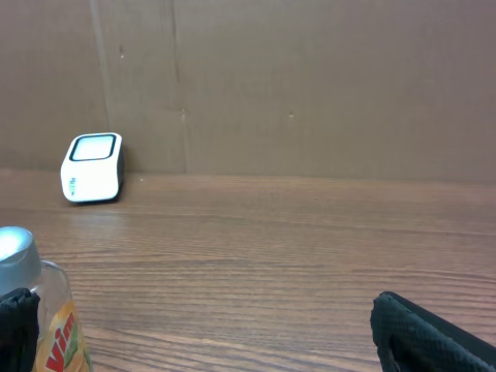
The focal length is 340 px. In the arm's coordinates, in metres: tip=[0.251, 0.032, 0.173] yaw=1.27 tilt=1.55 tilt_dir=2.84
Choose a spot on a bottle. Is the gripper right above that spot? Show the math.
Bottle: at (6, 267)
Going straight down, the gripper lands: below the picture
Offset right in the picture ≈ -0.104 m
Offset up in the picture ≈ 0.062 m
Picture right, in the arm's axes = (cos(yaw), sin(yaw)) = (cos(1.27), sin(1.27)) = (0.296, 0.955)
Picture up, in the arm's axes = (-sin(yaw), cos(yaw)) = (-0.955, 0.296)
Move = offset right × picture right + offset up × picture up = -0.104 × (0.296, 0.955) + 0.062 × (-0.955, 0.296) = (-0.090, -0.081) m
Target = tip + move = (0.251, 0.032) + (-0.090, -0.081) = (0.161, -0.049) m
Distance to move = √((-0.090)² + (-0.081)²) = 0.121 m
Lined up (within 0.02 m)? 0.121 ≥ 0.02, so no
